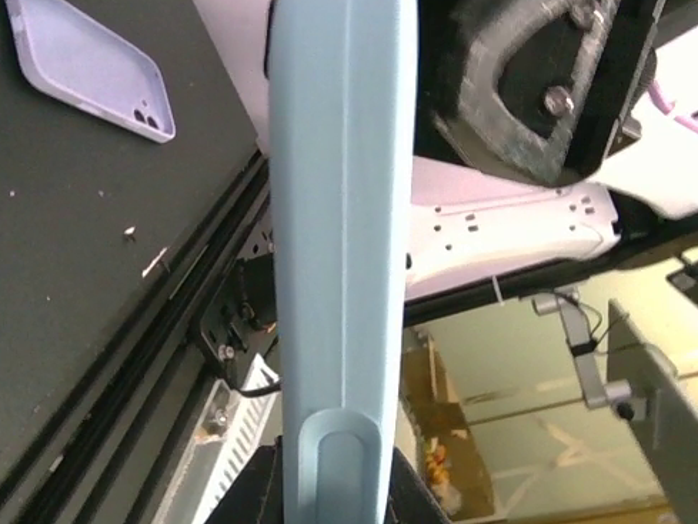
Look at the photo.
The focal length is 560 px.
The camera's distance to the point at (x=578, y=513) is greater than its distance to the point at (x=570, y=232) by 343.3cm.
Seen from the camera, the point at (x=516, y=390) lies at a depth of 352.7cm.
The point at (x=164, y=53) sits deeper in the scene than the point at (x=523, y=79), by 38.0cm.
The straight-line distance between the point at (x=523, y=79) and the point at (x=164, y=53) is 46.3cm.
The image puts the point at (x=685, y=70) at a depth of 68.8cm.
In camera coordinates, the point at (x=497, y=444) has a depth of 370.6cm.
